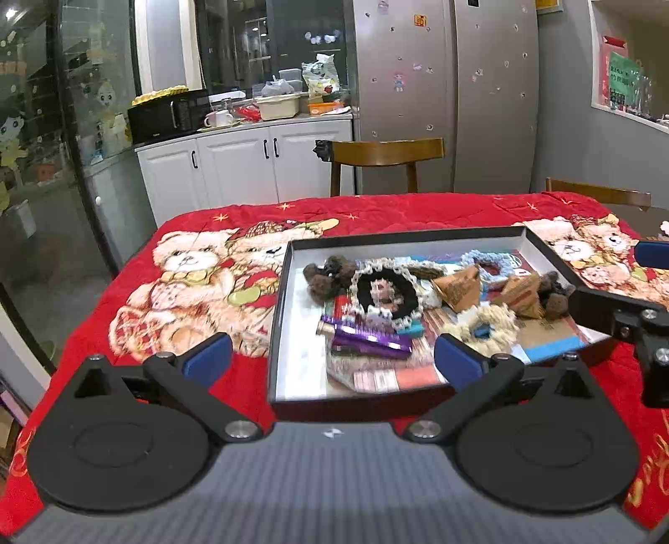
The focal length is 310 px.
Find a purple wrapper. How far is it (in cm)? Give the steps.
Position in the image: (368, 340)
Opposite edges: (318, 327), (411, 352)
Apparent size = √((411 - 318)² + (352 - 327)²) = 96 px
True size ≈ 8.0 cm
Distance = focal length · true size / apparent size = 310 · 8.0 / 96 = 25.8 cm
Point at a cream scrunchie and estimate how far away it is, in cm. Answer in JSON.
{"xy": [500, 318], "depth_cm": 23.7}
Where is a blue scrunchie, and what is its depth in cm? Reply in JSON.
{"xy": [505, 261], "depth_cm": 32.7}
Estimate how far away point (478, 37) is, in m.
1.01
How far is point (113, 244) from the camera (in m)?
1.62
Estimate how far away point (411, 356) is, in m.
0.25
